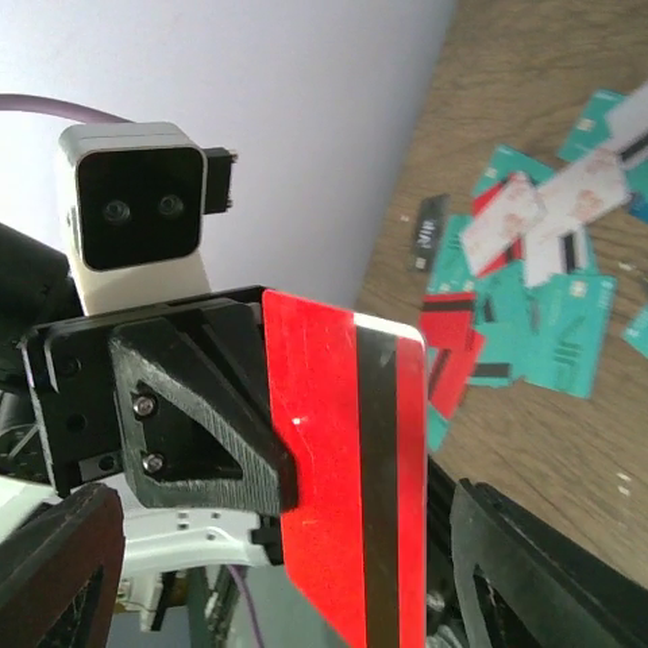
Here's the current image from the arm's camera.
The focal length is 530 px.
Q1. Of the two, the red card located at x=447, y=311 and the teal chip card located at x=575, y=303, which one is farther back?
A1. the red card

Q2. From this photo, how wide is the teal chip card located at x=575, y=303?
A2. 4.8 centimeters

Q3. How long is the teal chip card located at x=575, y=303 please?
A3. 8.4 centimeters

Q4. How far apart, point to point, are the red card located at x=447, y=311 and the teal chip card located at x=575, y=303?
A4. 14.4 centimeters

